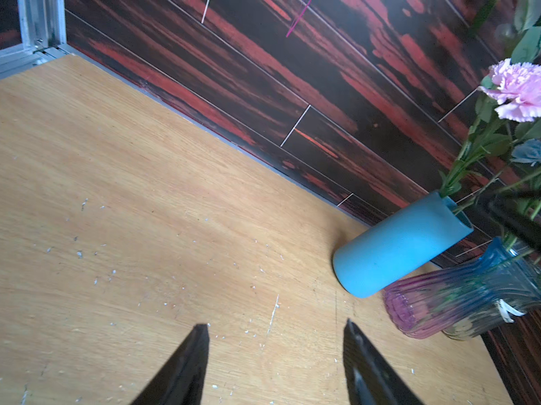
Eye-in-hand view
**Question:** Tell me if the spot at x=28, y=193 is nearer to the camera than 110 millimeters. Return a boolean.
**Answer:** False

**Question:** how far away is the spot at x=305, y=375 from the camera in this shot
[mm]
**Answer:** Approximately 294 millimeters

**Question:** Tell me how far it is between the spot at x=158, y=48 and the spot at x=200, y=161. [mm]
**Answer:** Approximately 199 millimeters

